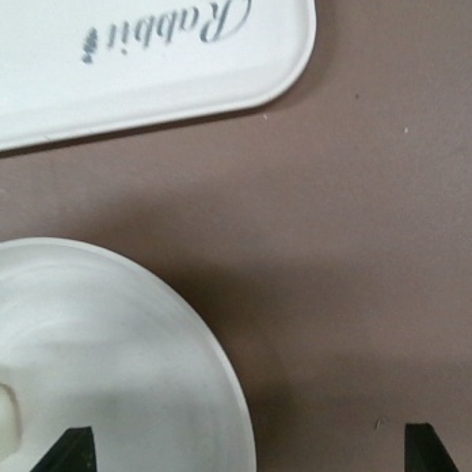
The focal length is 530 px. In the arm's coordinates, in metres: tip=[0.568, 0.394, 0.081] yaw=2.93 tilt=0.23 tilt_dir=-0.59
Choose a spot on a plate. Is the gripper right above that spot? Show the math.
Plate: pixel (90, 342)
Going straight down, the gripper lands at: (298, 365)
Gap right in the image ~ -0.104 m
Gap up in the image ~ 0.008 m
Image right, in the arm's axes = (cos(yaw), sin(yaw)) = (cos(2.93), sin(2.93)) = (-0.978, 0.210)
Image up, in the arm's axes = (-sin(yaw), cos(yaw)) = (-0.210, -0.978)
Move = gap right * image right + gap up * image up = -0.104 * (-0.978, 0.210) + 0.008 * (-0.210, -0.978) = (0.100, -0.030) m
Goal = tip + move = (0.568, 0.394) + (0.100, -0.030) = (0.668, 0.364) m
Length of the move = sqrt(0.100**2 + (-0.030)**2) = 0.104 m
Lined up (within 0.02 m)? 0.104 >= 0.02, so no
